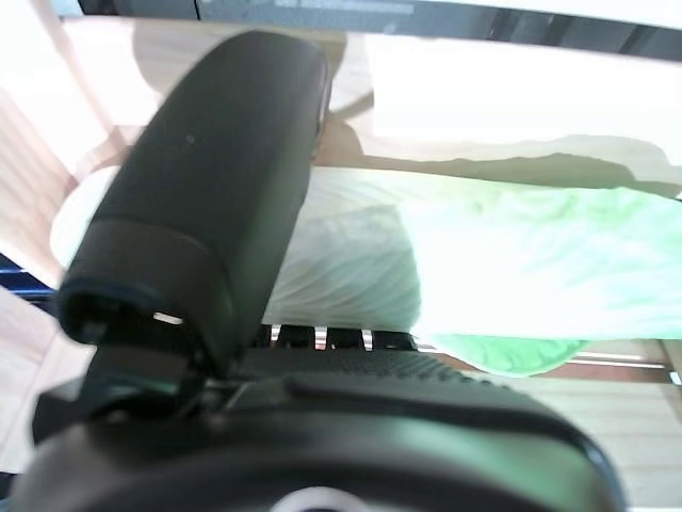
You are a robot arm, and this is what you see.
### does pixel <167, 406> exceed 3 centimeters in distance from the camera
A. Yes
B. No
A

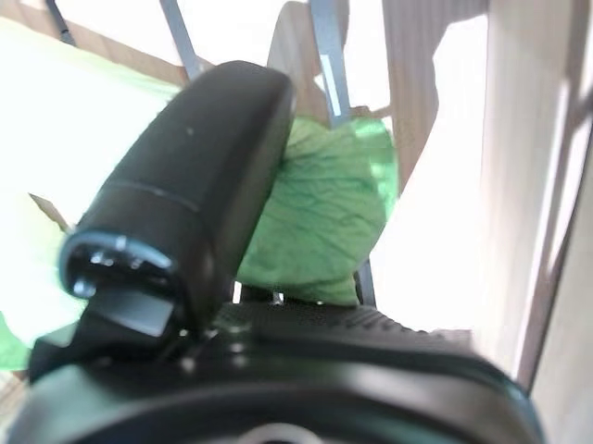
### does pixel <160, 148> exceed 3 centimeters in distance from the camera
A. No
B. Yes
B

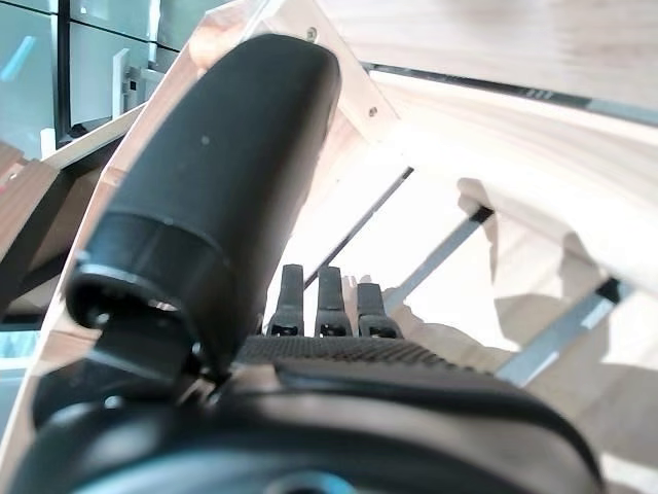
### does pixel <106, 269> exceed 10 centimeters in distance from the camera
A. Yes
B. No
B

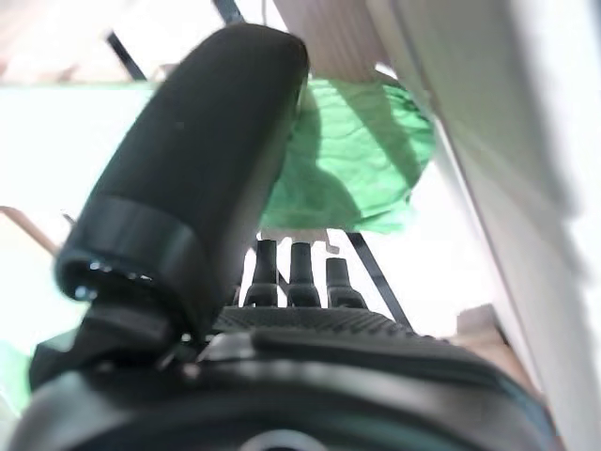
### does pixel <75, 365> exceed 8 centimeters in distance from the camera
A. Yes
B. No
B

